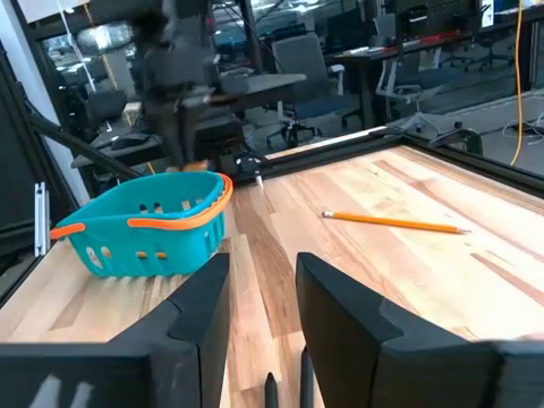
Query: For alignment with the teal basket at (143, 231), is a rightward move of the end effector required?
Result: Nope.
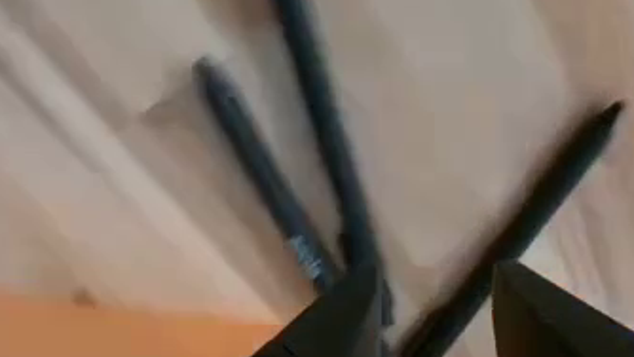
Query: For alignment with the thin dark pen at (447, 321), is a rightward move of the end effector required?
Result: Yep.
